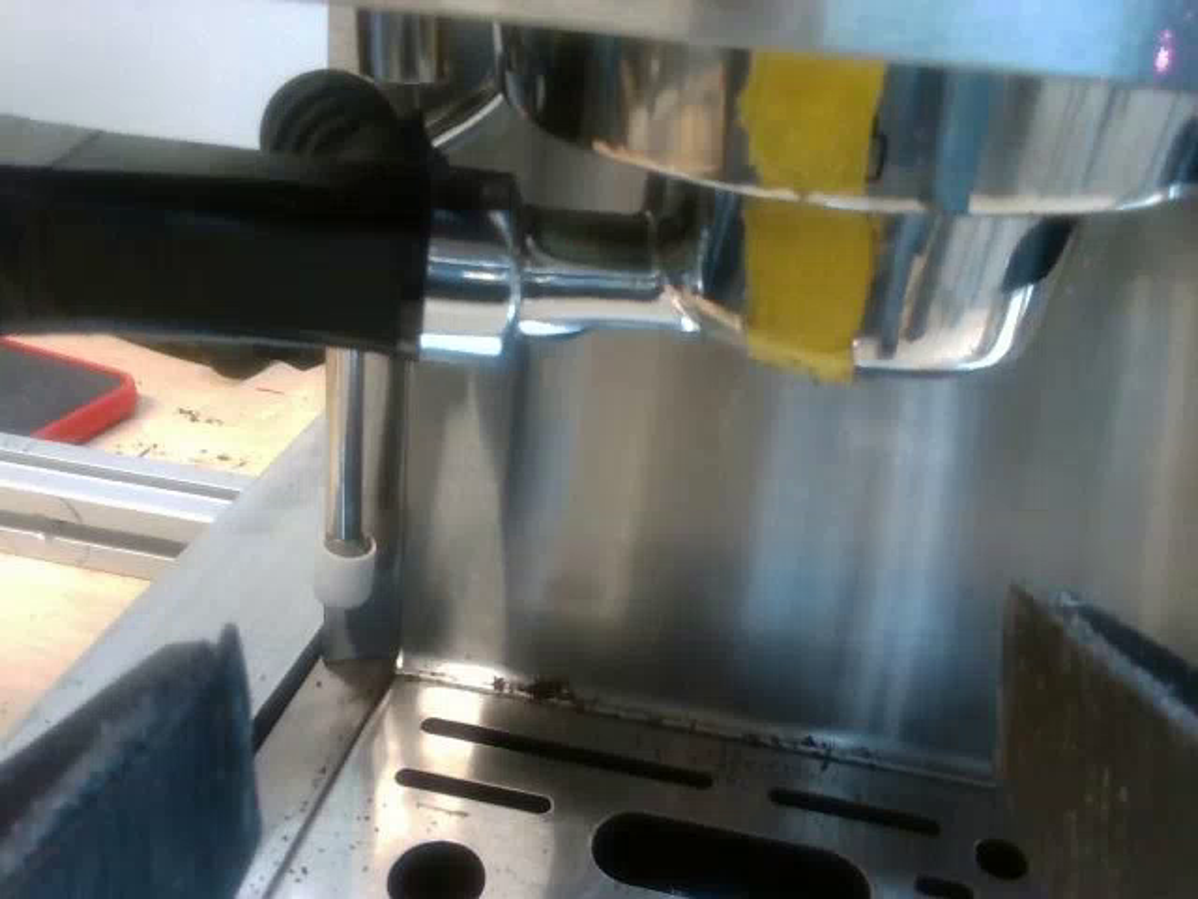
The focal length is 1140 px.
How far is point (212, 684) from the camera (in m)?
0.087
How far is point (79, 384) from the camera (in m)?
0.469
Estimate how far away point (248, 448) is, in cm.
45.9
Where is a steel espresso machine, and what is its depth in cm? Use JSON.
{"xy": [755, 435], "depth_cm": 24.1}
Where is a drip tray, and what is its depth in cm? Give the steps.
Position in the image: (468, 795)
Endpoints: (330, 789), (991, 789)
Apparent size = 991 - 330 = 661 px
Real size ~ 14.3 cm
Distance = focal length * real size / apparent size = 1140 * 14.3 / 661 = 24.7 cm
